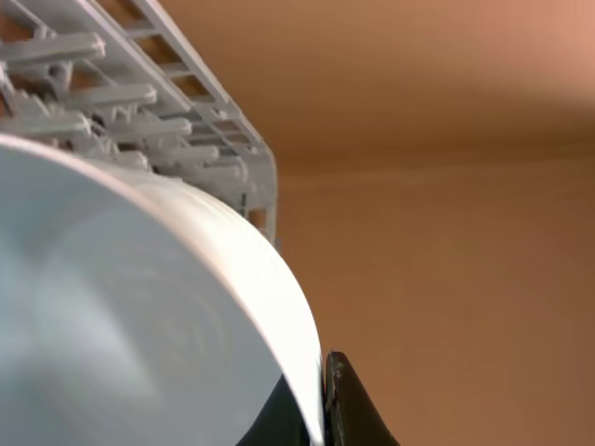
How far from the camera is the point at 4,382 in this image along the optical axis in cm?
12.8

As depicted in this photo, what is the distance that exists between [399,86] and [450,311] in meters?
0.354

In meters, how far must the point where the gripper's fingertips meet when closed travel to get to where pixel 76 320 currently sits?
0.085

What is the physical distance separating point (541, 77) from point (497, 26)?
0.101m

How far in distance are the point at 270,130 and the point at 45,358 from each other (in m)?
0.432

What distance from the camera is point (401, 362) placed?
603mm

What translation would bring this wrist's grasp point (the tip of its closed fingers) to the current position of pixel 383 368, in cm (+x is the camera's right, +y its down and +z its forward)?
(12.8, 18.8, 51.3)

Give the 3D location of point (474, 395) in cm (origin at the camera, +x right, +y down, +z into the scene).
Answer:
(25.2, 24.7, 55.9)

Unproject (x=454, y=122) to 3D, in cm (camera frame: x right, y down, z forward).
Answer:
(19.8, -12.7, 49.6)

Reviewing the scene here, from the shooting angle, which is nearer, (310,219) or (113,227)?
(113,227)

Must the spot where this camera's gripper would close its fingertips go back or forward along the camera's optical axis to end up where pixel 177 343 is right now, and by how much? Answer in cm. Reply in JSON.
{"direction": "forward", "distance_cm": 3.6}

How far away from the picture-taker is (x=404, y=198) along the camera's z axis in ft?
2.138

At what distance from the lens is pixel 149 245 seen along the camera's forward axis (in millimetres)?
116

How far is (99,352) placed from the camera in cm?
13.7

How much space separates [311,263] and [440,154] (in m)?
0.269

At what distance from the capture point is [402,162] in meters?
0.637

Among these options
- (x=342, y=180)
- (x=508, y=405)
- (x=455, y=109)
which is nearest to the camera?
(x=455, y=109)

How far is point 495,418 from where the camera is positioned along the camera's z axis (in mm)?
541

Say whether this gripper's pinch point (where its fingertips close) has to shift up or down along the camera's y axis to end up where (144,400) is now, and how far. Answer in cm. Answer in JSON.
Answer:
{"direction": "down", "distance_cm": 2.5}

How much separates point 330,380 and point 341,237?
59.9 cm

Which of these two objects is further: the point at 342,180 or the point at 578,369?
the point at 342,180

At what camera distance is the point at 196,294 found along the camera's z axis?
0.391ft

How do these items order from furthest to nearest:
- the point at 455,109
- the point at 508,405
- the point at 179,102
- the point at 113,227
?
the point at 508,405 → the point at 455,109 → the point at 179,102 → the point at 113,227

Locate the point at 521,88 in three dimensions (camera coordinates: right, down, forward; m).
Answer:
(0.237, -0.142, 0.411)

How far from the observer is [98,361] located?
137 millimetres

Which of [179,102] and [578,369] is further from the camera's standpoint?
[578,369]

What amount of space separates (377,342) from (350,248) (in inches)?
6.10
